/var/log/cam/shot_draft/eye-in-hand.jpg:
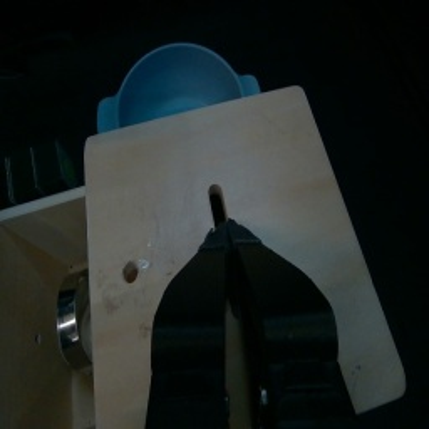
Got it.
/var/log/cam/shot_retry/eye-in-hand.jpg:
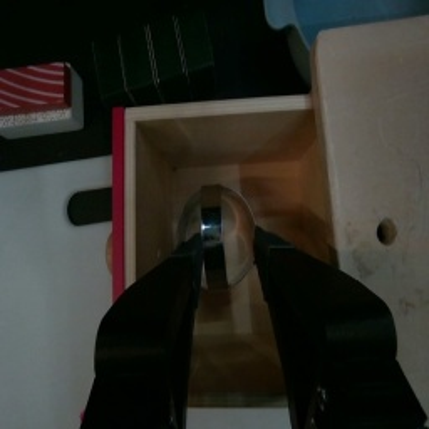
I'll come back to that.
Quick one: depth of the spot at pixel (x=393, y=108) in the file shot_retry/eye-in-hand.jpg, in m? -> 0.118
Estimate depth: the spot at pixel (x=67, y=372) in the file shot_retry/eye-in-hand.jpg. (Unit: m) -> 0.214
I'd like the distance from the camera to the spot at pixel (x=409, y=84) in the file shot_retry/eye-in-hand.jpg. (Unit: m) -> 0.119
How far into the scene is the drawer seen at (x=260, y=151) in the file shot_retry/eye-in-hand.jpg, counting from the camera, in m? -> 0.192
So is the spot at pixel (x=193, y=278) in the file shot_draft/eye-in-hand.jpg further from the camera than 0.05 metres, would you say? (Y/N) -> Y
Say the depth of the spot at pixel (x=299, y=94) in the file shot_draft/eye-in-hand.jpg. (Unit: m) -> 0.160
